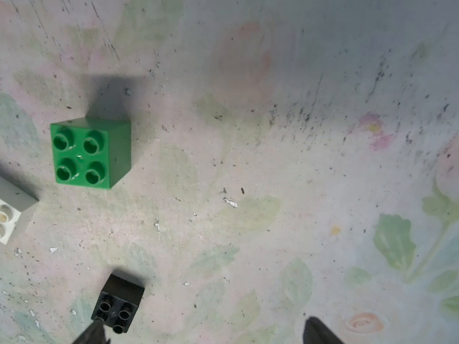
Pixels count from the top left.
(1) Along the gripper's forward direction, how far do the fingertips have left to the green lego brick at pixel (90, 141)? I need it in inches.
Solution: 2.6 in
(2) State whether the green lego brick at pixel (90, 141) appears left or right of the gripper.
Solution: left
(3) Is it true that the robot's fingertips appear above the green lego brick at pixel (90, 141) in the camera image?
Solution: no
